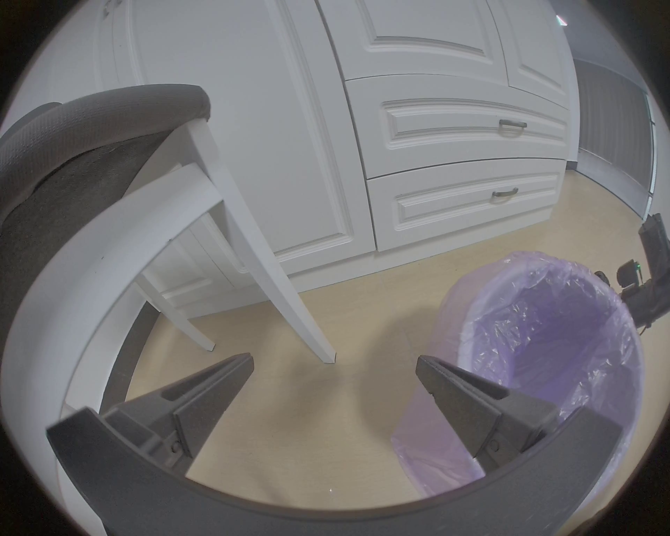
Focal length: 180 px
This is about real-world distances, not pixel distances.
What distance is there between pixel (340, 387) and pixel (431, 320)? Answer in a sentence. Answer: I get 0.241 m.
Tell me how far into the scene pixel (418, 285) sits, measured from the camera. Answer in a sentence. Answer: The depth is 0.443 m.
Which of pixel (476, 402) and pixel (244, 152) is the camera farther from? Answer in a sentence. Answer: That would be pixel (244, 152).
please estimate depth for pixel (340, 387)
Tell me briefly. Answer: 0.311 m, roughly.
Work out how far pixel (393, 366) is from the camera's viewpoint. Answer in a sentence. Answer: The depth is 0.316 m.
is pixel (451, 350) behind pixel (431, 320) depth-wise
Return a boolean. Answer: False
Now find how far pixel (244, 152) is from pixel (393, 366). Tell me briefly. Answer: 0.489 m or so.
Give an estimate of the distance between pixel (476, 402) and pixel (418, 285). Answer in a sentence. Answer: I get 0.434 m.
